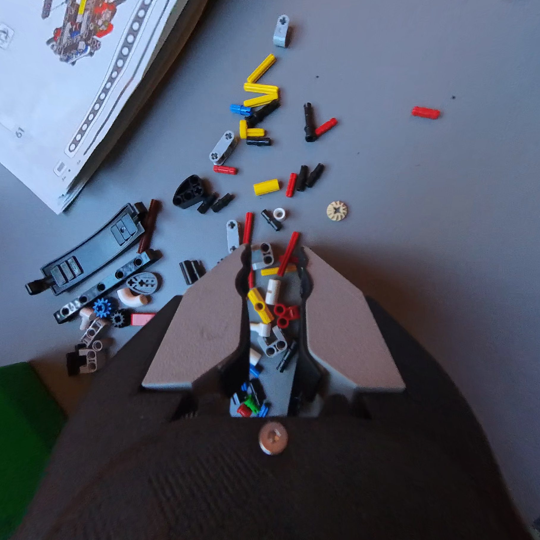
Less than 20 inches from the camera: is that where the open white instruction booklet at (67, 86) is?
yep

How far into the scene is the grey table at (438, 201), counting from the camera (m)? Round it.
0.15 meters

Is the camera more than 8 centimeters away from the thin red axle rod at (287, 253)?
yep

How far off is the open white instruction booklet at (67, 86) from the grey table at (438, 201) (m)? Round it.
0.27 meters

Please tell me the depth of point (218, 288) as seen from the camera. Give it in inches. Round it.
4 inches

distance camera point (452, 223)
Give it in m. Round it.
0.15 meters

